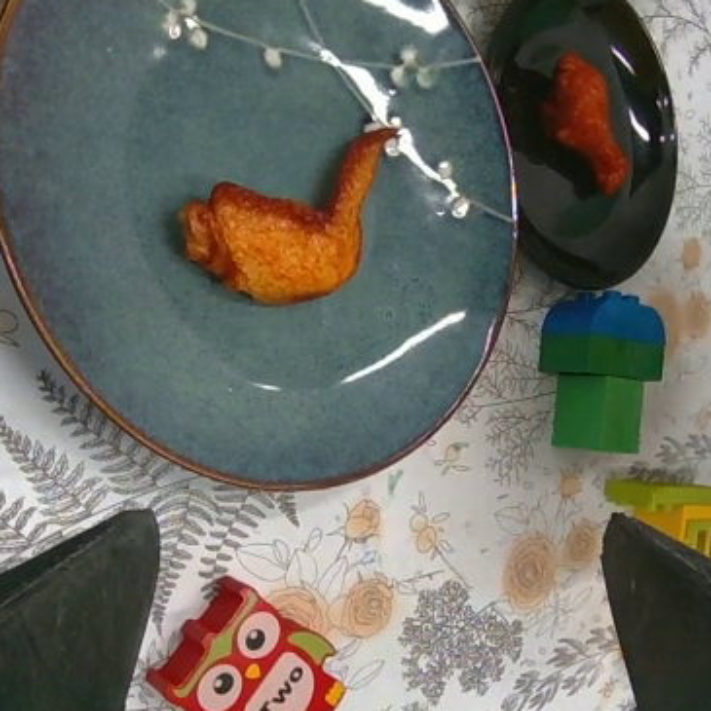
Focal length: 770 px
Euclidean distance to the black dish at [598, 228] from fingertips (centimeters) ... 30.2
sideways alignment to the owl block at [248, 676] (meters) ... left 0.051
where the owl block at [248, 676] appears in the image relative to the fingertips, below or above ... below
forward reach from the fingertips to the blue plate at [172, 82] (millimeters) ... 173
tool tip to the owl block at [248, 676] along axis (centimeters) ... 3.1
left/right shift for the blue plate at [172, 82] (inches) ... left 2.8
